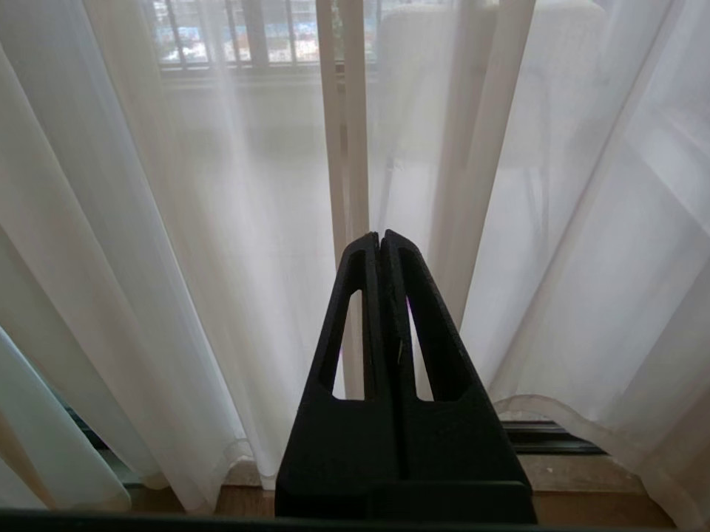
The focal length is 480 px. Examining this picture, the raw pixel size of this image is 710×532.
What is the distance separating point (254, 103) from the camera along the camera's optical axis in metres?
0.480

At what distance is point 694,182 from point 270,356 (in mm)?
618

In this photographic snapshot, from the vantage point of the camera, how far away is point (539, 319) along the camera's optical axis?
733 mm

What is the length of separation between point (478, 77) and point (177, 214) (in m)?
0.357

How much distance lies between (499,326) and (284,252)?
1.145 ft

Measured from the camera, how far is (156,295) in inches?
24.37

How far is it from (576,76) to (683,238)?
29.8 centimetres

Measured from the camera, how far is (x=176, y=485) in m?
0.849

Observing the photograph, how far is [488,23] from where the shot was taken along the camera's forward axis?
37.8 centimetres

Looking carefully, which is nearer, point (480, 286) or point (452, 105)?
point (452, 105)

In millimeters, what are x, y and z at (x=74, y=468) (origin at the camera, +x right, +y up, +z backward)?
(-470, -340, -767)

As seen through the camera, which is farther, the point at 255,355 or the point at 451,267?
the point at 255,355

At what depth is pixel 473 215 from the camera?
18.98 inches

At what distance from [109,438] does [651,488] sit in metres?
0.976

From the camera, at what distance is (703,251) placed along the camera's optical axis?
644 mm

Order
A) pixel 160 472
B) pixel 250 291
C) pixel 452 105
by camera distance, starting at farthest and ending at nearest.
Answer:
pixel 160 472, pixel 250 291, pixel 452 105

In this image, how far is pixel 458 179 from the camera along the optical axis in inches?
18.09

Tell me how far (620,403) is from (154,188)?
0.791 metres

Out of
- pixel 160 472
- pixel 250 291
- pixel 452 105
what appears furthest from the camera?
pixel 160 472

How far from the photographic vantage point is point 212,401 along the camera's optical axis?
0.779m

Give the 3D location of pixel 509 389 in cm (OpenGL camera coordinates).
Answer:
(27.8, -22.2, -85.4)

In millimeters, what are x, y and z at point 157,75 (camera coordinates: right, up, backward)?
(-193, 186, -456)
